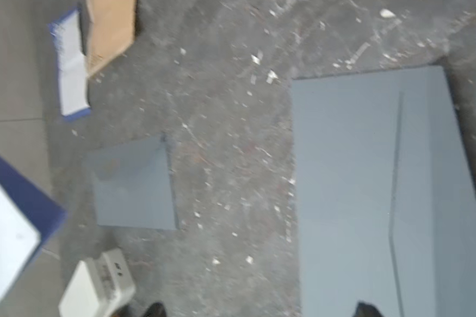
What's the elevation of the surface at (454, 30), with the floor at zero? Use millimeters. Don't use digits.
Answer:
zero millimetres
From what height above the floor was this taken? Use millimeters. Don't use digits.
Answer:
two hundred forty-nine millimetres
